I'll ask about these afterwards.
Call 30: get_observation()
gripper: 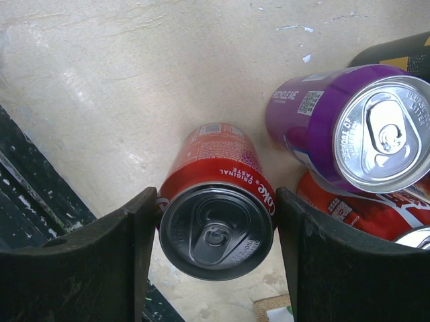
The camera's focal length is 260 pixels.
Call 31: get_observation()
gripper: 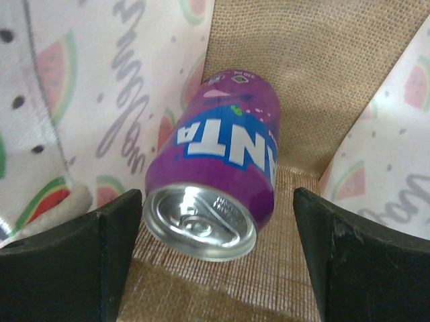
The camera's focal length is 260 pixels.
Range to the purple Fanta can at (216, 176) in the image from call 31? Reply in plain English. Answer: 10.7 centimetres from the camera.
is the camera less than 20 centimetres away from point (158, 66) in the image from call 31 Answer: Yes
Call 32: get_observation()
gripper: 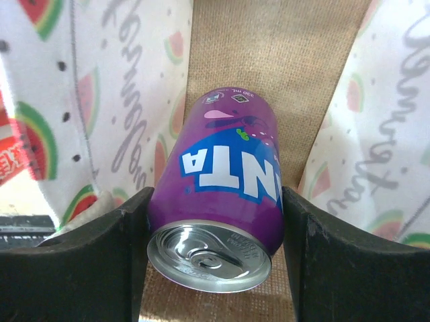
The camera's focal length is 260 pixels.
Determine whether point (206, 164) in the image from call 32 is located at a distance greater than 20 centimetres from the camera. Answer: No
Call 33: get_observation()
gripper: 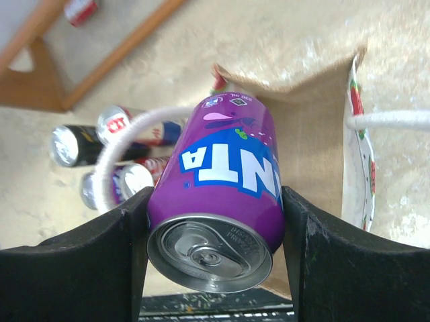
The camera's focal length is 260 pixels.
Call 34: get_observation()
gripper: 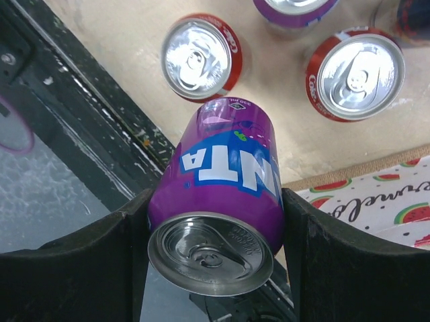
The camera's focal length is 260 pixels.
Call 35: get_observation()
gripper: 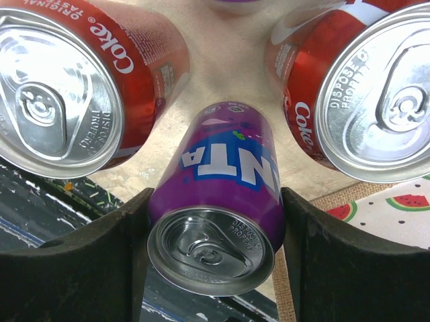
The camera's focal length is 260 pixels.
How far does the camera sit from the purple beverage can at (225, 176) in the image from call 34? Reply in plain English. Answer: Around 10.8 centimetres.
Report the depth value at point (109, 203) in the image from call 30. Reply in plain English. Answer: It's 23.9 centimetres away.
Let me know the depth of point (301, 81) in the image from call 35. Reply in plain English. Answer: 8.6 centimetres.
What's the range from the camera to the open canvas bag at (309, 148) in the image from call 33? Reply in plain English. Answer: It's roughly 35.4 centimetres from the lens.
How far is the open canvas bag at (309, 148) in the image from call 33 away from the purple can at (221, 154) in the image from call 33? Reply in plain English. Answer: My estimate is 26.5 centimetres.
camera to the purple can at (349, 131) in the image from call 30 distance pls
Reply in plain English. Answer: Estimated at 11.8 centimetres.
